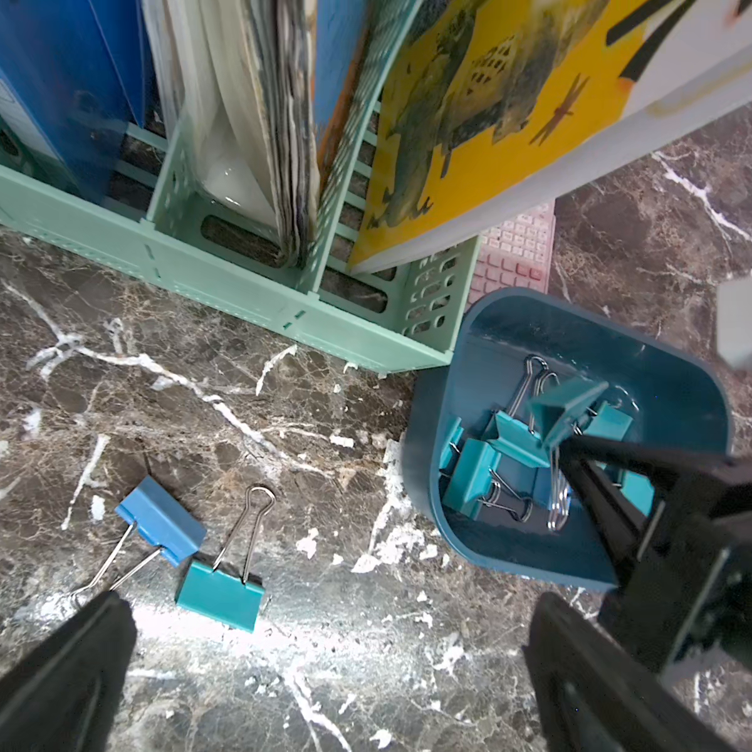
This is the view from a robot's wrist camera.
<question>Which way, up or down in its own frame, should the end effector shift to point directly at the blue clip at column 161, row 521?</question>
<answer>Shift down.</answer>
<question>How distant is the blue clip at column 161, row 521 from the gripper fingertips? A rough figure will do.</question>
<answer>183 mm away.</answer>
